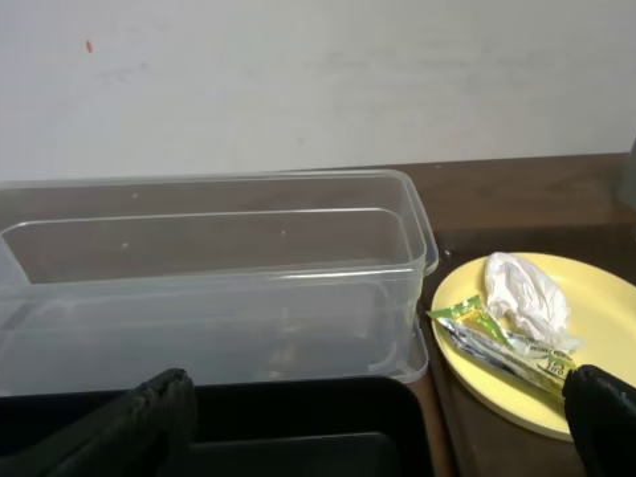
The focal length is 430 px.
Suppose a hand presses on the camera-view left side of the white tissue and shoves it sideways; will the white tissue go toward the gripper or away from the gripper?
away from the gripper
Are both of these false from the camera's view: 'the white tissue is left of the gripper' and 'the gripper is right of the white tissue'?
yes
